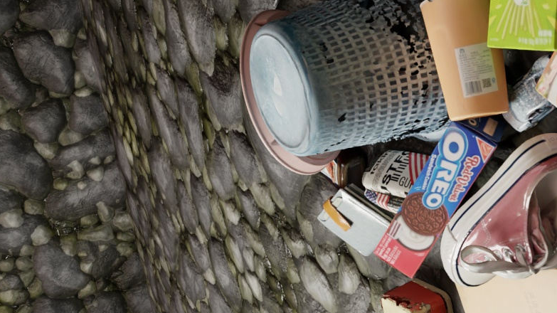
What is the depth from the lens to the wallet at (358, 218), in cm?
96.1
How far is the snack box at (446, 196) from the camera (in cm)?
72.9
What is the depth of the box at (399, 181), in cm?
84.9
